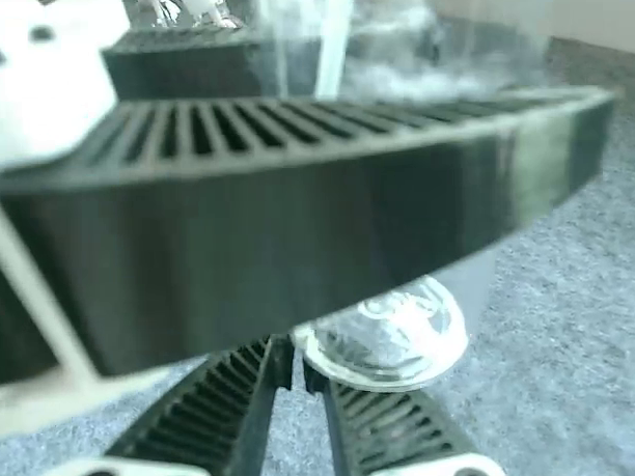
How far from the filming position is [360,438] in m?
0.084

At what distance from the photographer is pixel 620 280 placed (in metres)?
0.228

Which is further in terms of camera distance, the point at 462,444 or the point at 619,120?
the point at 619,120

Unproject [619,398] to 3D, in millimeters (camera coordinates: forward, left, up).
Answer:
(189, -124, -66)

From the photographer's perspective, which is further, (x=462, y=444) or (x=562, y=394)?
(x=562, y=394)

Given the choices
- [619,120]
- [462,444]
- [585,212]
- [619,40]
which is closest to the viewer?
[462,444]

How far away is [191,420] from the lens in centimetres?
8.8

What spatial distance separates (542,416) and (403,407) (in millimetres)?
130

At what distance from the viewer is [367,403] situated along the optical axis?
0.091 m

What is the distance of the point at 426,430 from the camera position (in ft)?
0.275

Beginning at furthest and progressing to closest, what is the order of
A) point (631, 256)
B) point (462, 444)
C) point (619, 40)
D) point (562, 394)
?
point (619, 40), point (631, 256), point (562, 394), point (462, 444)

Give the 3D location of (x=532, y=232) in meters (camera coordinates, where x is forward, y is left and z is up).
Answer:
(0.256, -0.119, 0.003)

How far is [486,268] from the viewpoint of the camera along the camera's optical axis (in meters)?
0.243

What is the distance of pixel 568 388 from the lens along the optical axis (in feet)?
0.638

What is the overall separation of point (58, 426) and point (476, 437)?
180mm

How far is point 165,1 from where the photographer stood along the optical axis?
0.970 ft

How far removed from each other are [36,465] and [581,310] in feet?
0.827

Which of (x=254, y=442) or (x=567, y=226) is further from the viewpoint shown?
(x=567, y=226)

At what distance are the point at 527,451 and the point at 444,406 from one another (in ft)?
0.113

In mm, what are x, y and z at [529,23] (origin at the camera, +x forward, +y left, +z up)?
(419, -193, 195)

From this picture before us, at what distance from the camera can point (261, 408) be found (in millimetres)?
99

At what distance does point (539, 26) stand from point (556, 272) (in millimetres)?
289

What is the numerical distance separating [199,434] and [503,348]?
16.5 cm
